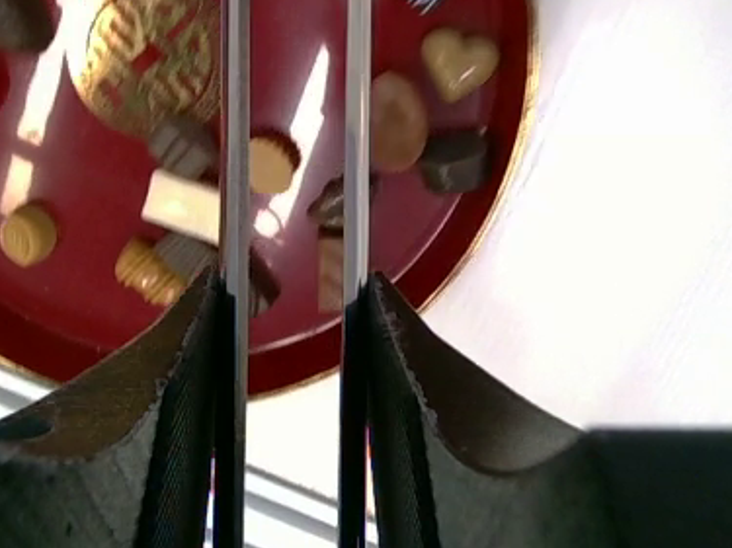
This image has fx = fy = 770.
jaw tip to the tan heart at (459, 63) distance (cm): 16.6
